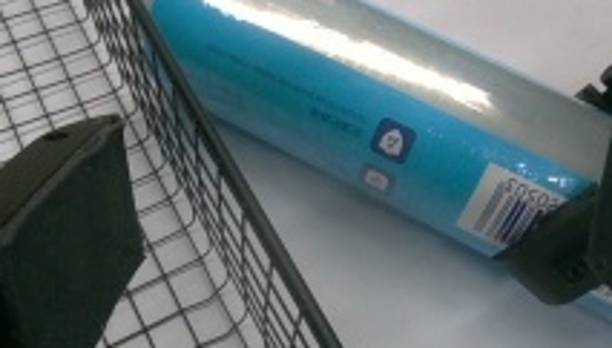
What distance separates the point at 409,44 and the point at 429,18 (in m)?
0.093

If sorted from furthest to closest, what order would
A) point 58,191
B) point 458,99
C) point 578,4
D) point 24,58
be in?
1. point 578,4
2. point 24,58
3. point 458,99
4. point 58,191

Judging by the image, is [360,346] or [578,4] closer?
[360,346]

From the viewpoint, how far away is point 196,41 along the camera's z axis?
0.669 feet

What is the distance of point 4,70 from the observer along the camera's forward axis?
0.245 metres

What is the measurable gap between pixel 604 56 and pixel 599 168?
0.125 metres

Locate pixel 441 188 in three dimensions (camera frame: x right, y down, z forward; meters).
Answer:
(0.041, 0.004, 0.189)

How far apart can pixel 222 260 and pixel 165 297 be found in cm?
2.6

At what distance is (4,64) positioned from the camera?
24.7 centimetres

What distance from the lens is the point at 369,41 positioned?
0.642 feet

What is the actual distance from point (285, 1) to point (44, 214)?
0.141m

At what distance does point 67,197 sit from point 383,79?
0.126 metres

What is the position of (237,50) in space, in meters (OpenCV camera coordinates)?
(-0.021, -0.039, 0.200)

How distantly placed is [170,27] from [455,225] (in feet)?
0.364

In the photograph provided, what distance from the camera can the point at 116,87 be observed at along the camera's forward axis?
245 millimetres

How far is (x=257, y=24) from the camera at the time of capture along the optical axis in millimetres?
199

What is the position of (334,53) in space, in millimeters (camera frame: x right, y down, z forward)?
(9, -37, 194)

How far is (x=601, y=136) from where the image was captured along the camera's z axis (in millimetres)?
186

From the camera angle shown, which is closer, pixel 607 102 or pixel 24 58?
pixel 607 102

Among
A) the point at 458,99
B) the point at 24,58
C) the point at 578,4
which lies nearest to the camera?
the point at 458,99

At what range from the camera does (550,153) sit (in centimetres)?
18.1

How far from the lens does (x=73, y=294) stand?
0.082 m
